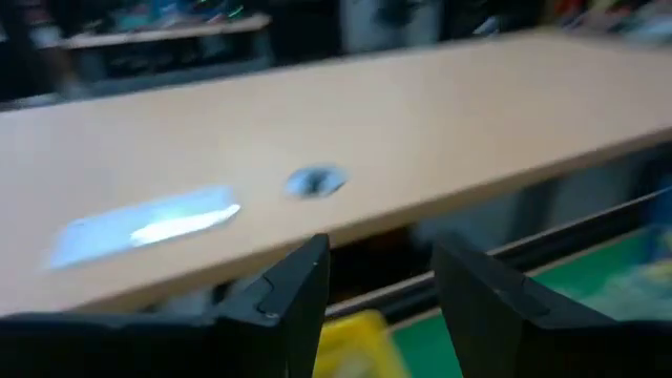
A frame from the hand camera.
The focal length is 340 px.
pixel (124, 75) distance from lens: 2.55 m
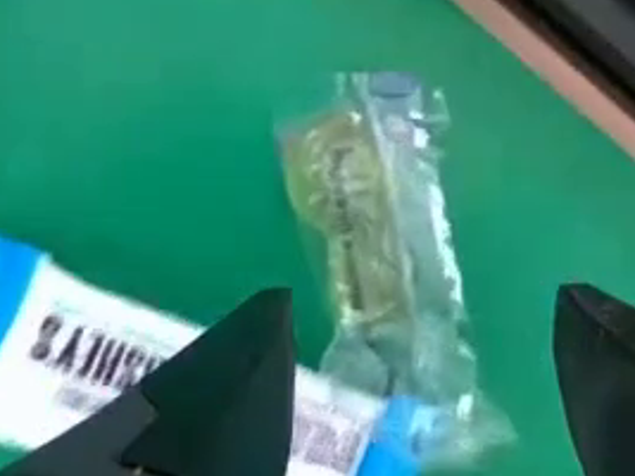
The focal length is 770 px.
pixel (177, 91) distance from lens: 0.15 m
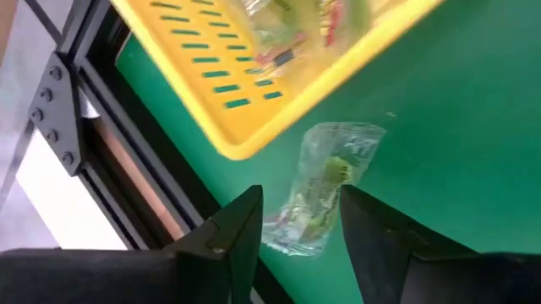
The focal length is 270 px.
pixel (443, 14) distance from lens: 0.11 m
